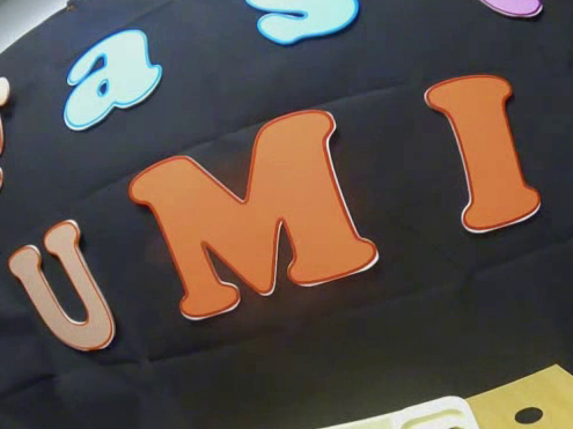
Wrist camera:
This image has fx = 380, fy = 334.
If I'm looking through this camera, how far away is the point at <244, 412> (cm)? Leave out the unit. 63.3
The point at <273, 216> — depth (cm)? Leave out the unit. 58.4
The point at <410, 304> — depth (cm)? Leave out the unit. 58.3
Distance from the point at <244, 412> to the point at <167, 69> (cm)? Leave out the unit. 74.0
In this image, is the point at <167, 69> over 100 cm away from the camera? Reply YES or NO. NO.
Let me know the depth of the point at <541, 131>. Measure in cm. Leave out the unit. 53.7
